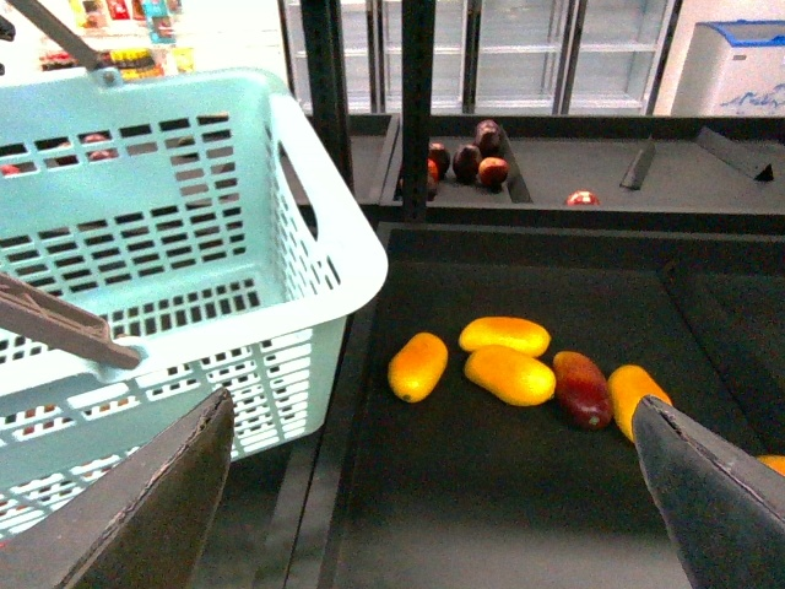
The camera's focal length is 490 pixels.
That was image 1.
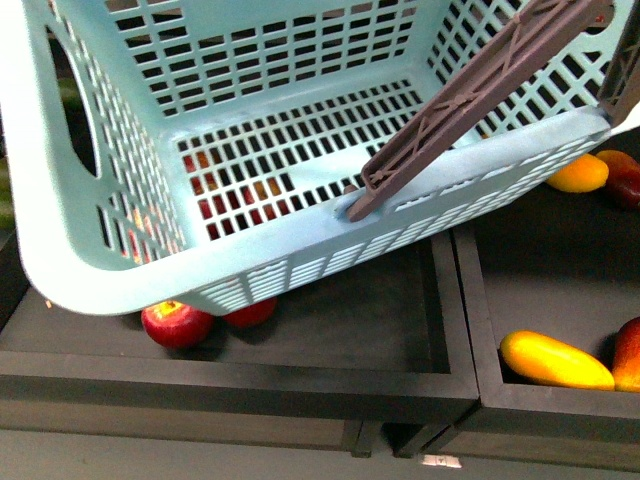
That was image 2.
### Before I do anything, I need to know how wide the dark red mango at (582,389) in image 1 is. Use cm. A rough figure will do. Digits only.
6

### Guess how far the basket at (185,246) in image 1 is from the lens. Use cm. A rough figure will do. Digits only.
46

